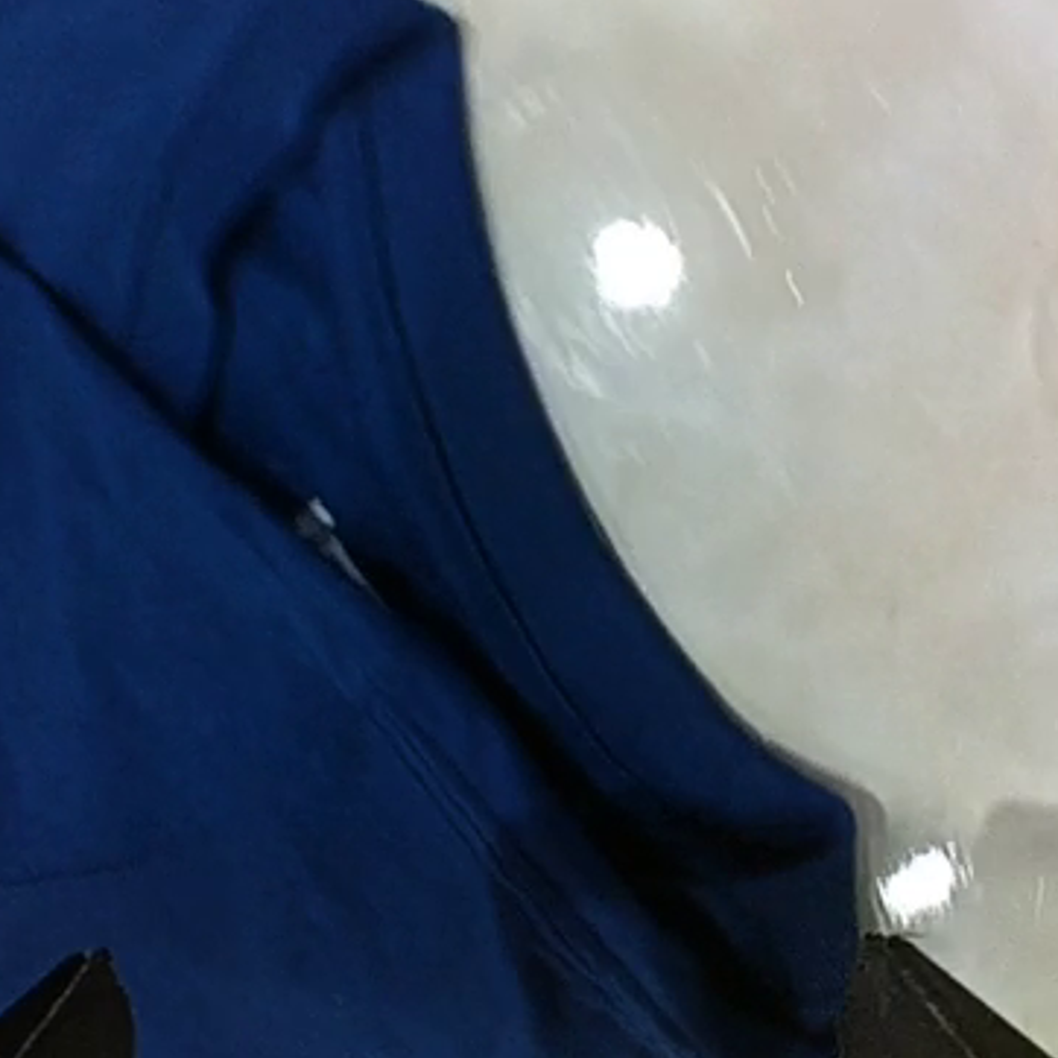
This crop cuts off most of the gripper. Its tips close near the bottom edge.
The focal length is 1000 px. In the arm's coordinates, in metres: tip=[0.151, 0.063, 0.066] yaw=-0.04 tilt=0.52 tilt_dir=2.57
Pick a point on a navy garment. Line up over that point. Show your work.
Navy garment: pixel (92, 270)
Going straight down, the gripper lands at: (656, 786)
Error right in the picture ≈ -0.110 m
Error up in the picture ≈ 0.082 m
Picture right, in the arm's axes = (cos(yaw), sin(yaw)) = (cos(-0.04), sin(-0.04)) = (0.999, -0.040)
Picture up, in the arm's axes = (-sin(yaw), cos(yaw)) = (0.040, 0.999)
Move = error right × picture right + error up × picture up = -0.110 × (0.999, -0.040) + 0.082 × (0.040, 0.999) = (-0.107, 0.086) m
New position = tip + move = (0.151, 0.063) + (-0.107, 0.086) = (0.044, 0.149) m
Distance to move = √((-0.107)² + 0.086²) = 0.137 m
Lined up before moving (within 0.02 m)? 0.137 ≥ 0.02, so no
